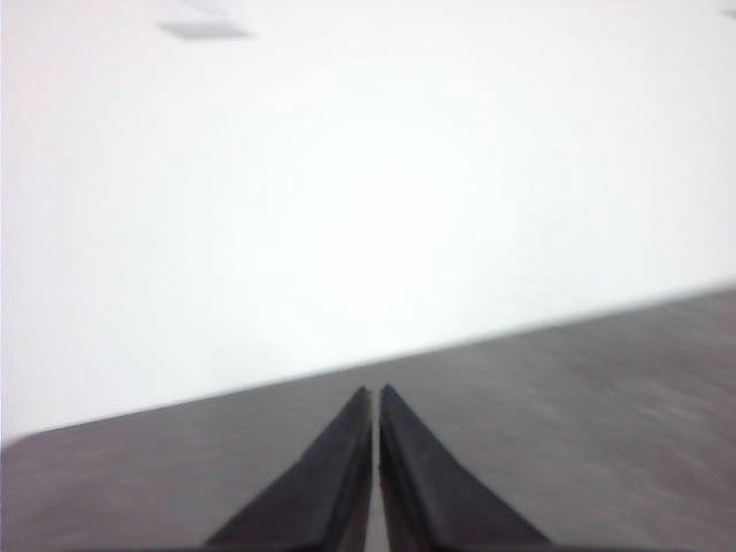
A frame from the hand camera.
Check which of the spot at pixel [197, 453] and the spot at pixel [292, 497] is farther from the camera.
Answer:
the spot at pixel [197, 453]
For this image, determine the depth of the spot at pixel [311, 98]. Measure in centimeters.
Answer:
about 67.1 cm
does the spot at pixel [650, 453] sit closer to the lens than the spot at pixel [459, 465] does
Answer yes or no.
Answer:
no
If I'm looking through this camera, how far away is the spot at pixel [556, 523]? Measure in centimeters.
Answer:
about 50.1 cm
